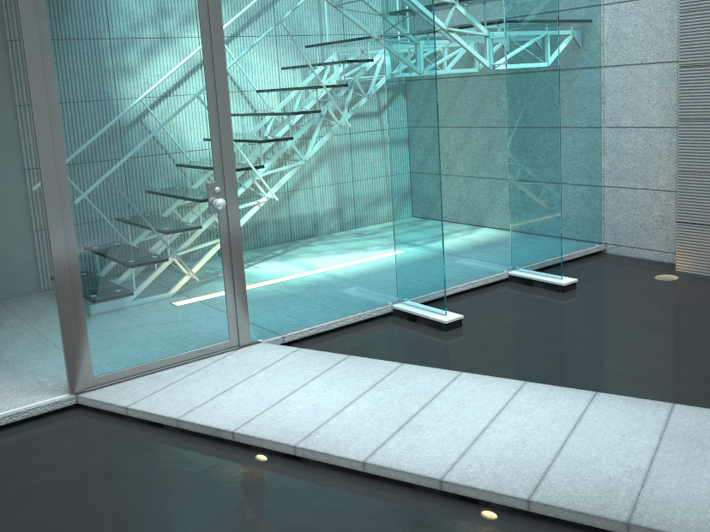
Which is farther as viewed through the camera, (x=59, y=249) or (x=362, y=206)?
(x=362, y=206)

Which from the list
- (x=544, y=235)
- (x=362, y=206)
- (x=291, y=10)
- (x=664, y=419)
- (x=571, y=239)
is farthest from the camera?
(x=571, y=239)

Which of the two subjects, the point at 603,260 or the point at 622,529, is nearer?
the point at 622,529

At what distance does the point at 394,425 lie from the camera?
8.99 feet

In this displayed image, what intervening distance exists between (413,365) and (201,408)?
0.92 meters

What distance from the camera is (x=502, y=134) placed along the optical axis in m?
4.56

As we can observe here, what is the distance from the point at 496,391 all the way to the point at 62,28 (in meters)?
2.22

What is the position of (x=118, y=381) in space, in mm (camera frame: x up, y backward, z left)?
(-501, -3305, 1025)

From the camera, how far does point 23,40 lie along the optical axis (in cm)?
285

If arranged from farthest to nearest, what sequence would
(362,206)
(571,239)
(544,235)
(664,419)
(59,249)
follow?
(571,239), (544,235), (362,206), (59,249), (664,419)

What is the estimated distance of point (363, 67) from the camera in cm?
386

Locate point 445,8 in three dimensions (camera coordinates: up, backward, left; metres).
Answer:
(1.43, -4.14, -0.50)

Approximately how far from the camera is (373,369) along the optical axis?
3275 millimetres

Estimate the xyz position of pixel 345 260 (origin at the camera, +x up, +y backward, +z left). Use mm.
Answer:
(32, -3973, 52)

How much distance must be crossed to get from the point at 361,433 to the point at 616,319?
1.81m

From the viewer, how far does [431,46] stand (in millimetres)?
3645

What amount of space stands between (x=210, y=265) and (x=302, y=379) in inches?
28.0

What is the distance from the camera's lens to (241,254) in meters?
3.58

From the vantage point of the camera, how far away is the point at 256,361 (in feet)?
11.3

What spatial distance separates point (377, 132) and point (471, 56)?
811 millimetres

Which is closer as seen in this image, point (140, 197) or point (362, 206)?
point (140, 197)

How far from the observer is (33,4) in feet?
9.34

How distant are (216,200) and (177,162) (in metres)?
0.25
